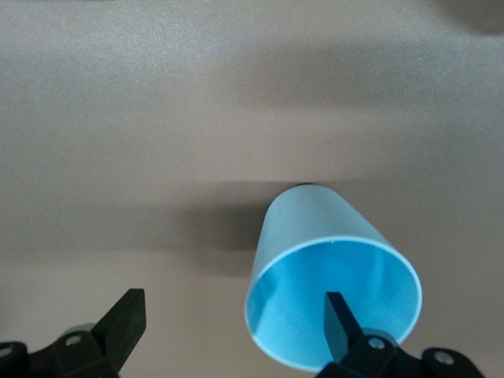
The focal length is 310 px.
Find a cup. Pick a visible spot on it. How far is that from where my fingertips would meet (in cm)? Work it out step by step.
Where the fingertips would meet: pixel (235, 307), depth ≈ 16.4 cm
Cup: pixel (375, 275), depth ≈ 16.9 cm
Ahead = object depth − fingertip depth = 16.9 − 16.4 = 0.5 cm
Right of the fingertips ≈ 7.8 cm
Down from the fingertips ≈ -1.6 cm
Total distance = √(ahead² + right² + down²) = √(0.5² + 7.8² + (-1.6)²) = 8.0 cm
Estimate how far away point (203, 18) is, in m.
0.161
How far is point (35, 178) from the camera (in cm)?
20.0
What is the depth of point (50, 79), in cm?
17.5
